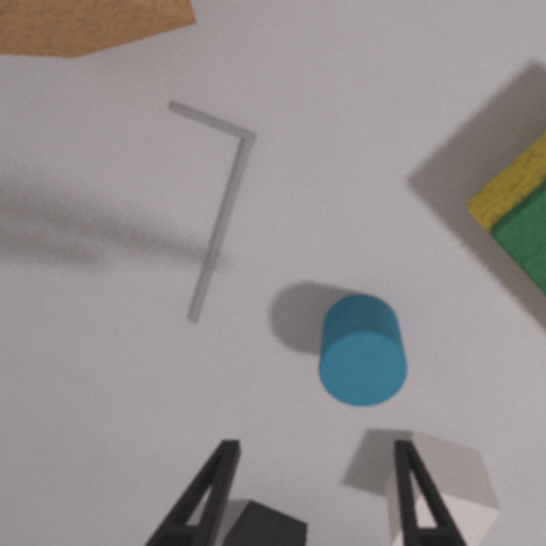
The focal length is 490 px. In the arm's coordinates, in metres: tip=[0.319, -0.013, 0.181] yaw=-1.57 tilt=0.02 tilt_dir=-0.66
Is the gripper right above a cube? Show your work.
Cube: at (455, 486)
Spot straight below the gripper: (328, 296)
Gap right in the image ≈ 0.055 m
Gap up in the image ≈ -0.078 m
Image right, in the arm's axes = (cos(yaw), sin(yaw)) = (cos(-1.57), sin(-1.57)) = (0.001, -1.000)
Image up, in the arm's axes = (-sin(yaw), cos(yaw)) = (1.000, 0.001)
Move = gap right × image right + gap up × image up = 0.055 × (0.001, -1.000) + (-0.078) × (1.000, 0.001) = (-0.078, -0.055) m
Target = tip + move = (0.319, -0.013) + (-0.078, -0.055) = (0.241, -0.068) m
Length of the move = √((-0.078)² + (-0.055)²) = 0.095 m
Lined up (within 0.02 m)? 0.095 ≥ 0.02, so no
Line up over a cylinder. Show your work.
Cylinder: at (361, 351)
Spot straight below the gripper: (328, 296)
Gap right in the image ≈ 0.013 m
Gap up in the image ≈ -0.007 m
Image right, in the arm's axes = (cos(yaw), sin(yaw)) = (cos(-1.57), sin(-1.57)) = (0.001, -1.000)
Image up, in the arm's axes = (-sin(yaw), cos(yaw)) = (1.000, 0.001)
Move = gap right × image right + gap up × image up = 0.013 × (0.001, -1.000) + (-0.007) × (1.000, 0.001) = (-0.007, -0.013) m
Target = tip + move = (0.319, -0.013) + (-0.007, -0.013) = (0.312, -0.026) m
Length of the move = √((-0.007)² + (-0.013)²) = 0.015 m
Already lined up (within 0.02 m)? 0.015 < 0.02, so yes
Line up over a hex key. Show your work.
Hex key: at (229, 199)
Spot straight below the gripper: (328, 296)
Gap right in the image ≈ -0.038 m
Gap up in the image ≈ 0.044 m
Image right, in the arm's axes = (cos(yaw), sin(yaw)) = (cos(-1.57), sin(-1.57)) = (0.001, -1.000)
Image up, in the arm's axes = (-sin(yaw), cos(yaw)) = (1.000, 0.001)
Move = gap right × image right + gap up × image up = -0.038 × (0.001, -1.000) + 0.044 × (1.000, 0.001) = (0.044, 0.038) m
Target = tip + move = (0.319, -0.013) + (0.044, 0.038) = (0.363, 0.025) m
Length of the move = √(0.044² + 0.038²) = 0.058 m
Already lined up (within 0.02 m)? 0.058 ≥ 0.02, so no
